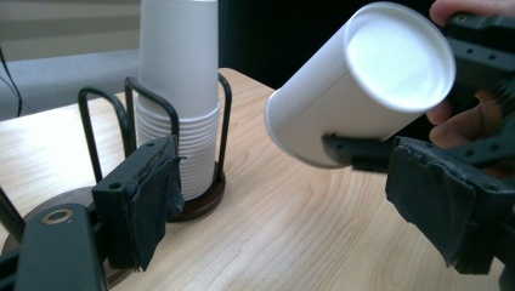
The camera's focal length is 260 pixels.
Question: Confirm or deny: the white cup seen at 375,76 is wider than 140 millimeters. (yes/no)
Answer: no

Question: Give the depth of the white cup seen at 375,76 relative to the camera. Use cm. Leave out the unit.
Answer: 12.3

